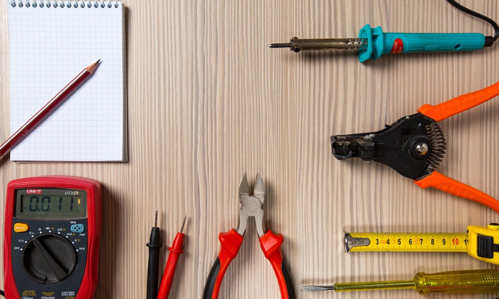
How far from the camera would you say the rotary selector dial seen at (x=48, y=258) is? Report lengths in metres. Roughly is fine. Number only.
0.34

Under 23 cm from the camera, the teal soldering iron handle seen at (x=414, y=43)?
no

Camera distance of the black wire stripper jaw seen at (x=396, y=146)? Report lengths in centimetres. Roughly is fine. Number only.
36

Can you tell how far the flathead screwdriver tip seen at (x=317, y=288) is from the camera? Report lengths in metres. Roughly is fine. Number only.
0.36

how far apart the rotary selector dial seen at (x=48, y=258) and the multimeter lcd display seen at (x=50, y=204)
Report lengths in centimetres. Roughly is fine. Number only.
4

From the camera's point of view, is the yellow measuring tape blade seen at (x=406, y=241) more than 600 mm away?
no

